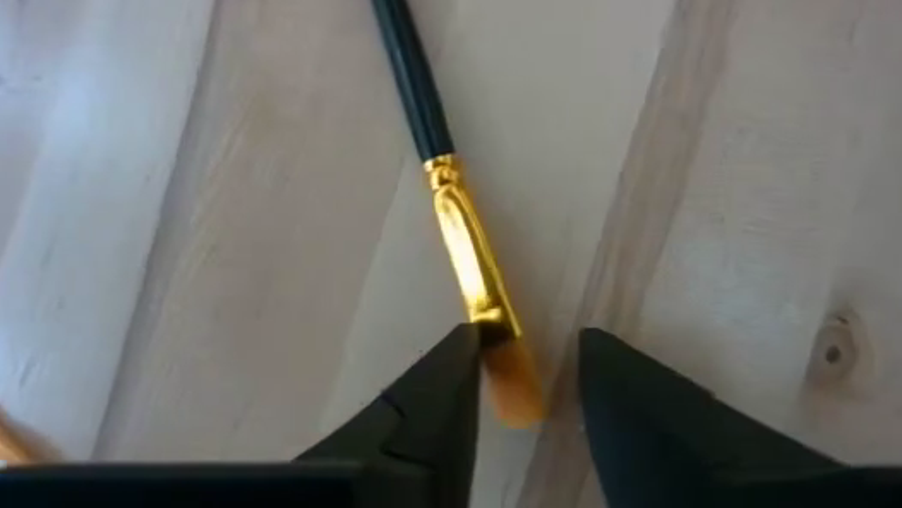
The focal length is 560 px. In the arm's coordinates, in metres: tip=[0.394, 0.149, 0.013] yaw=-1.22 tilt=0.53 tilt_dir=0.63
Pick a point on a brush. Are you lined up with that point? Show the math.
Brush: pixel (510, 359)
Where the gripper would land: (529, 349)
Offset right in the picture ≈ -0.004 m
Offset up in the picture ≈ -0.002 m
Picture right, in the arm's axes = (cos(yaw), sin(yaw)) = (cos(-1.22), sin(-1.22)) = (0.344, -0.939)
Picture up, in the arm's axes = (-sin(yaw), cos(yaw)) = (0.939, 0.344)
Move = offset right × picture right + offset up × picture up = -0.004 × (0.344, -0.939) + (-0.002) × (0.939, 0.344) = (-0.003, 0.003) m
Target = tip + move = (0.394, 0.149) + (-0.003, 0.003) = (0.391, 0.152) m
Distance to move = √((-0.003)² + 0.003²) = 0.004 m
Lined up (within 0.02 m)? 0.004 < 0.02, so yes
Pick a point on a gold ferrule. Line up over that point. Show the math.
Gold ferrule: pixel (491, 309)
Where the gripper would land: (529, 349)
Offset right in the picture ≈ -0.007 m
Offset up in the picture ≈ 0.008 m
Picture right, in the arm's axes = (cos(yaw), sin(yaw)) = (cos(-1.22), sin(-1.22)) = (0.344, -0.939)
Picture up, in the arm's axes = (-sin(yaw), cos(yaw)) = (0.939, 0.344)
Move = offset right × picture right + offset up × picture up = -0.007 × (0.344, -0.939) + 0.008 × (0.939, 0.344) = (0.005, 0.009) m
Target = tip + move = (0.394, 0.149) + (0.005, 0.009) = (0.399, 0.158) m
Distance to move = √(0.005² + 0.009²) = 0.010 m
Lined up before moving (within 0.02 m)? 0.010 < 0.02, so yes
